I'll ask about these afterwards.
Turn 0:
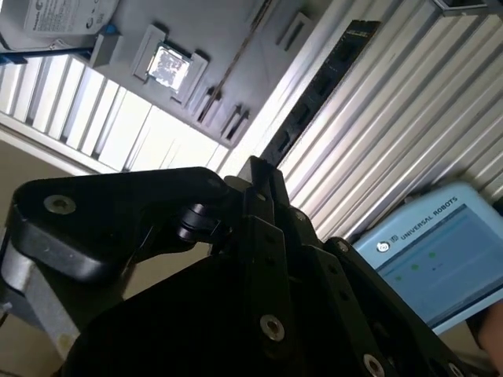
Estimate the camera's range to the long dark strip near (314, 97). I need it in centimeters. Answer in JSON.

{"value_cm": 14.0}

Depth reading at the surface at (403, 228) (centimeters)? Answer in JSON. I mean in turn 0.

{"value_cm": 38.4}

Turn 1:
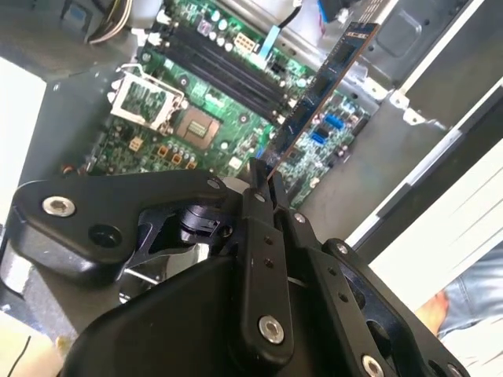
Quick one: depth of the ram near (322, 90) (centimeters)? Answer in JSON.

{"value_cm": 14.2}

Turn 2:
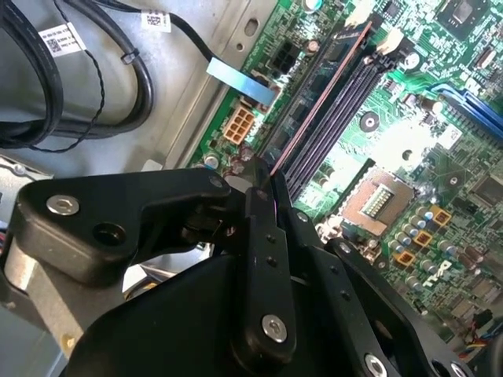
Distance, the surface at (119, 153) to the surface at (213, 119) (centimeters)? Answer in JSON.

{"value_cm": 6.3}

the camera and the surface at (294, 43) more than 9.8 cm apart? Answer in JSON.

{"value": true}

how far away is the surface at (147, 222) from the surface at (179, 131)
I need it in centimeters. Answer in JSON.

{"value_cm": 11.0}

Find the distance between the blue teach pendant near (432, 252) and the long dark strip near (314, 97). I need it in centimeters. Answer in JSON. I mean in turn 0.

{"value_cm": 35.9}

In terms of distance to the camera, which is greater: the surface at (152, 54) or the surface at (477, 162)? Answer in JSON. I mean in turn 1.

{"value": "surface at (152, 54)"}

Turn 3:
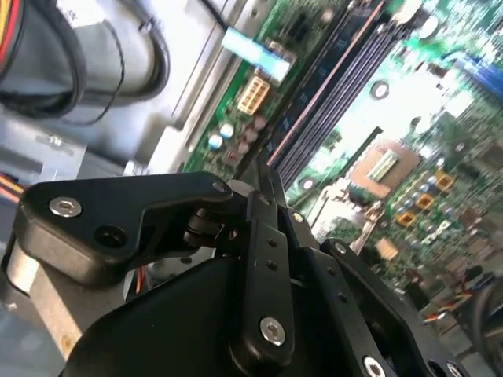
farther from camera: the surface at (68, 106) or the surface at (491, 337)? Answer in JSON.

{"value": "surface at (491, 337)"}

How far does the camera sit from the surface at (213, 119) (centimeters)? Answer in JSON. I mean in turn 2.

{"value_cm": 17.4}

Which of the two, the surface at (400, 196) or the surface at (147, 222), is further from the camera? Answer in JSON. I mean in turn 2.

{"value": "surface at (400, 196)"}

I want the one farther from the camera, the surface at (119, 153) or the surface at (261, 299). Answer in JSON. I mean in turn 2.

{"value": "surface at (119, 153)"}

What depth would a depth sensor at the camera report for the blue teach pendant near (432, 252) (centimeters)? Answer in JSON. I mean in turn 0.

{"value_cm": 40.4}

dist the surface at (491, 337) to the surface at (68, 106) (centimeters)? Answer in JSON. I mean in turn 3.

{"value_cm": 29.1}

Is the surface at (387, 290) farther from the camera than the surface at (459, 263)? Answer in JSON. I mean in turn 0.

{"value": false}

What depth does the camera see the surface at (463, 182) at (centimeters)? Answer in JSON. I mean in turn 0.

{"value_cm": 36.1}

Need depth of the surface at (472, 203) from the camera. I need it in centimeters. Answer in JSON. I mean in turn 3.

{"value_cm": 23.7}

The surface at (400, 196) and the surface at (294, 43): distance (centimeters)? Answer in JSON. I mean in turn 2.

{"value_cm": 11.8}

